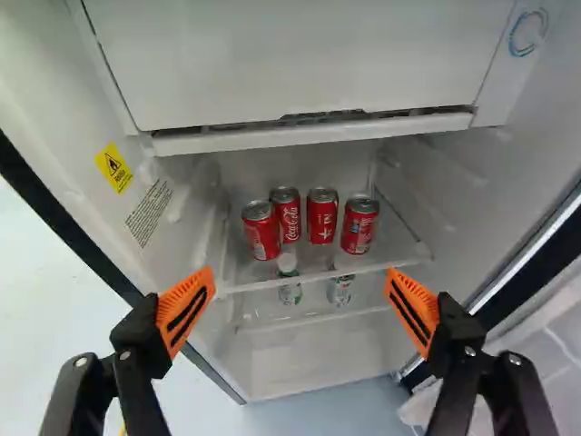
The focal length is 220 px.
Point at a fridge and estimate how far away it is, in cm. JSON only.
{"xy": [154, 115], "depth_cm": 18.1}
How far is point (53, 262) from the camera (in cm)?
92.4
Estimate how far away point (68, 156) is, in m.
0.130
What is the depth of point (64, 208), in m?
0.139
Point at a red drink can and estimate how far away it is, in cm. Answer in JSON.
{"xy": [260, 222], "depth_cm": 34.5}
